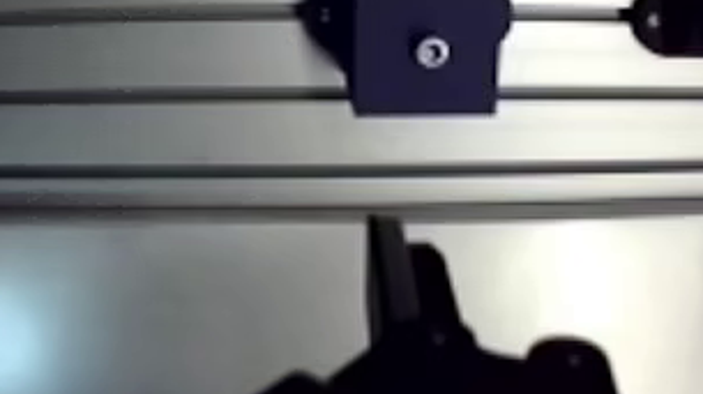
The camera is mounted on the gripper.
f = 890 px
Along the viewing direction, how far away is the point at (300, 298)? 56.8 cm
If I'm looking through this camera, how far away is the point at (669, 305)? 59.2 cm
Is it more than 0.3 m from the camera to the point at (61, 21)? yep
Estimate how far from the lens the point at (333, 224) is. 54.2 cm
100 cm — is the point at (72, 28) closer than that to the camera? yep
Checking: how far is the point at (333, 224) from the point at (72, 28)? 19.5 cm
